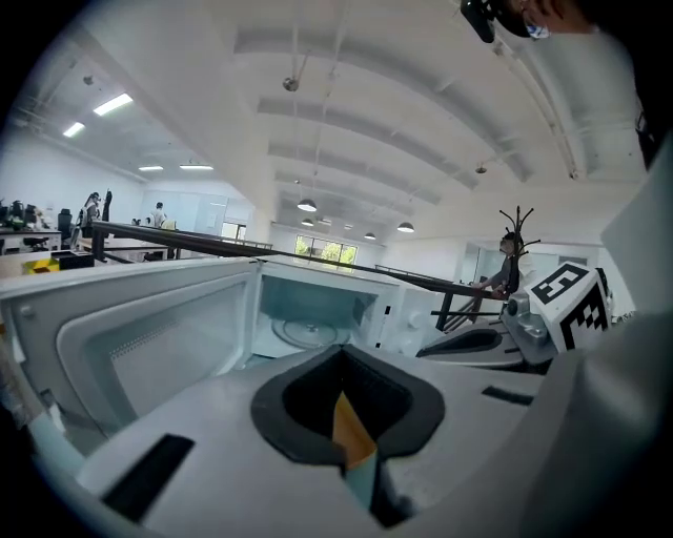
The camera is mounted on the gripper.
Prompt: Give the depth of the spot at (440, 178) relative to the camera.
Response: 11.5ft

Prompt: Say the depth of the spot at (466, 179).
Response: 10.4ft

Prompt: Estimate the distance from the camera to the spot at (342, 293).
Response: 2.0ft

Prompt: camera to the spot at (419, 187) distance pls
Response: 13.6ft

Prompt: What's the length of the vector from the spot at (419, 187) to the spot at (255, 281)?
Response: 17.1ft

